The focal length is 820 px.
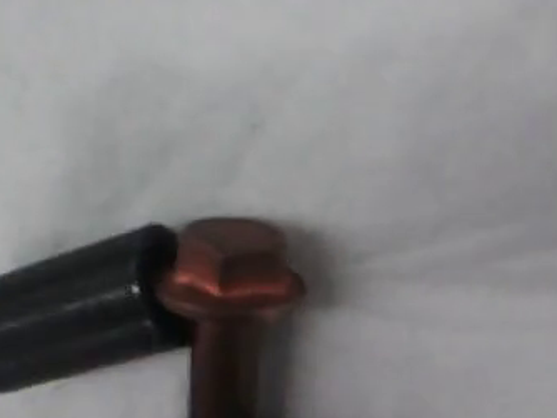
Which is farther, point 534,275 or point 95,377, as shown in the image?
point 95,377

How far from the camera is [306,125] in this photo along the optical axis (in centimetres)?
11.5

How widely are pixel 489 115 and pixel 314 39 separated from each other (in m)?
0.03

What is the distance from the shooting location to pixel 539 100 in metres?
0.11

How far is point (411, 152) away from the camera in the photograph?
0.365 feet

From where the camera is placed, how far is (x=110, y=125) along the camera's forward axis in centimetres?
12.3

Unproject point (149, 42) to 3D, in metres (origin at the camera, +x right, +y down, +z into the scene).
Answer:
(-0.019, -0.024, 0.120)

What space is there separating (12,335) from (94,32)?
4.6cm

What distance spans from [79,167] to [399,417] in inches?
2.39

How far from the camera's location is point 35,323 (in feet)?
0.36

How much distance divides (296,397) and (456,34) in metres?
0.06

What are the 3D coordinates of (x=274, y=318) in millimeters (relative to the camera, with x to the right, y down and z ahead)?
(-1, 14, 106)

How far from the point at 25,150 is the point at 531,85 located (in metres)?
0.07

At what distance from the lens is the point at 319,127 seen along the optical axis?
0.11m

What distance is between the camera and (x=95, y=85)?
0.404 ft

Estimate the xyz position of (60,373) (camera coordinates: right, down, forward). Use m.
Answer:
(-0.031, 0.024, 0.115)

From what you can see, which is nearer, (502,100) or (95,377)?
(502,100)

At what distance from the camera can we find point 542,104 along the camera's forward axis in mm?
106

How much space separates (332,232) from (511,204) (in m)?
0.02

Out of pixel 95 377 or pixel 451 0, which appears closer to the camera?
pixel 451 0

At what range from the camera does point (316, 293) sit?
118mm
